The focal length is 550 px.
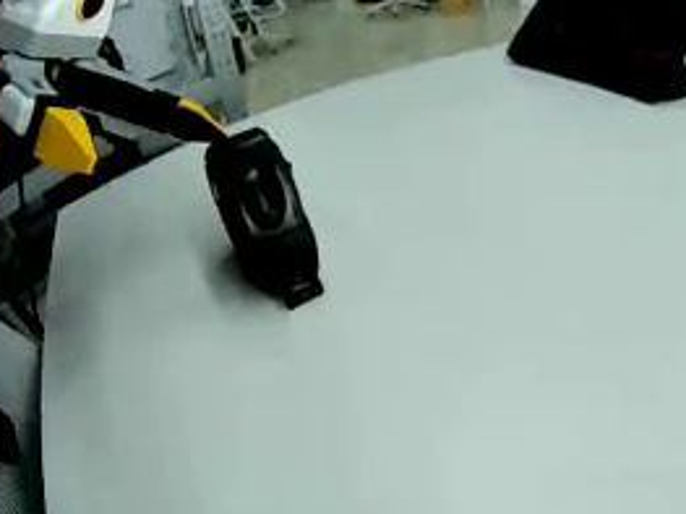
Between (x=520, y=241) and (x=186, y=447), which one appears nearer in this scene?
(x=186, y=447)

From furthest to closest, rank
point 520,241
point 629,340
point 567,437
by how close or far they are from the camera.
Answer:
point 520,241 → point 629,340 → point 567,437

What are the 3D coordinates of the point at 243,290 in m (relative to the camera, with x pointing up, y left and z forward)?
(-0.020, 0.061, 0.336)

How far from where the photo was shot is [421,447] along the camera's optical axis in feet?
0.707

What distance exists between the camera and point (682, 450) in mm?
179

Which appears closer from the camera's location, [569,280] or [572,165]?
[569,280]

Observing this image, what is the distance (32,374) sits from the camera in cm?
34.7

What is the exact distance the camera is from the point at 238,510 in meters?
0.212

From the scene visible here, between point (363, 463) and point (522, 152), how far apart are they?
280mm

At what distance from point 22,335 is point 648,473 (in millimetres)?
411

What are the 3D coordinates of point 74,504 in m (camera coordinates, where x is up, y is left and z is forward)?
(-0.114, 0.140, 0.233)

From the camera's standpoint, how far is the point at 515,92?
1.690ft

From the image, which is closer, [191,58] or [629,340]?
[629,340]

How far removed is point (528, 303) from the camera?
268 mm

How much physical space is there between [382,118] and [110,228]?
0.876 feet

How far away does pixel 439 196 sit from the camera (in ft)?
1.215

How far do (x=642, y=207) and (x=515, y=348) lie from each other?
0.493ft

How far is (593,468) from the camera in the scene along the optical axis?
0.609ft

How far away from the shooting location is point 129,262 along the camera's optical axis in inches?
15.93

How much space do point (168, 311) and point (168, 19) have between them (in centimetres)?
119.6

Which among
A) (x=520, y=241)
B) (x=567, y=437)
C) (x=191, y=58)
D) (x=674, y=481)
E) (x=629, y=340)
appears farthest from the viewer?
(x=191, y=58)

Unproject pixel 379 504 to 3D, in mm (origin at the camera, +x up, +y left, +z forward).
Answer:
(-95, -11, 199)

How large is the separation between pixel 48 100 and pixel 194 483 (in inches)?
9.04
